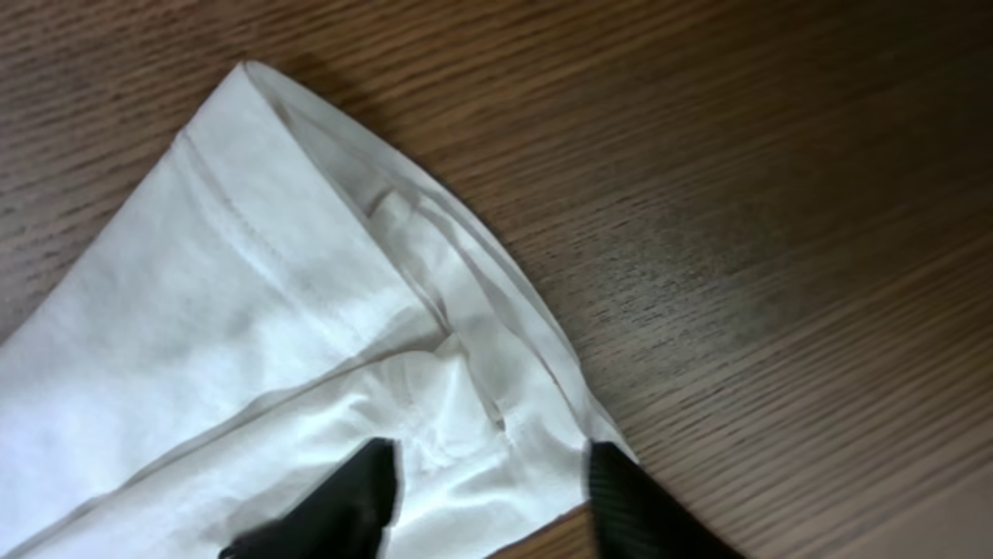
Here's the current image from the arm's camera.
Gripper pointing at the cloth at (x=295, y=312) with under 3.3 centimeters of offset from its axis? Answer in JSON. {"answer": false}
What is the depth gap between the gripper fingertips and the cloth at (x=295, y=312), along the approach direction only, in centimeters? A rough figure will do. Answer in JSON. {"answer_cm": 5}
